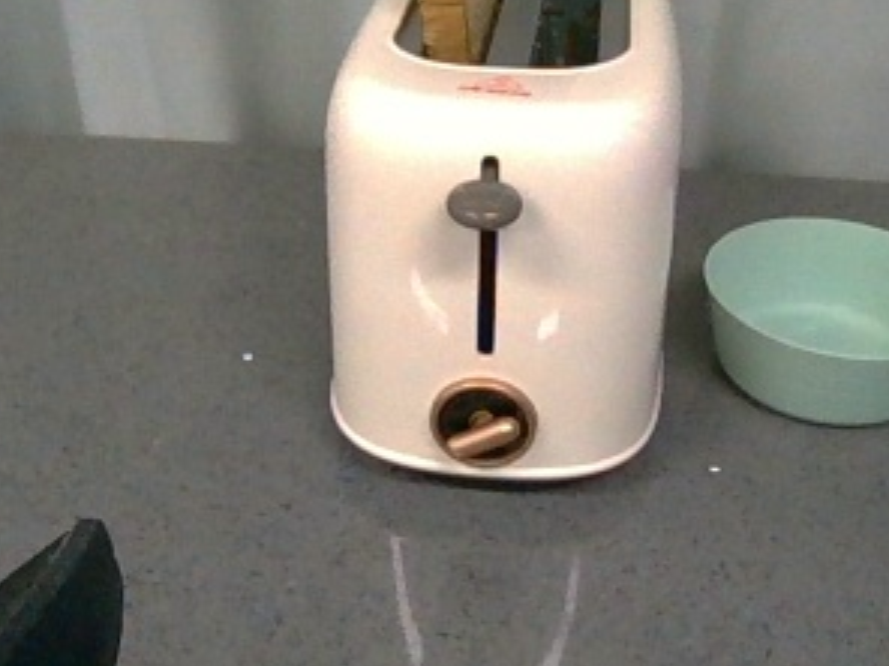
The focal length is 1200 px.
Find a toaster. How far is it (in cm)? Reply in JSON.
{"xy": [503, 184], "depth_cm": 38.8}
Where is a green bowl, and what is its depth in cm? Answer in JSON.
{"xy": [845, 319], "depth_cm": 58.1}
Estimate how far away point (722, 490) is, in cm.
47.9
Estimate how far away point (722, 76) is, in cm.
71.6
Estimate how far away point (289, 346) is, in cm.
56.3
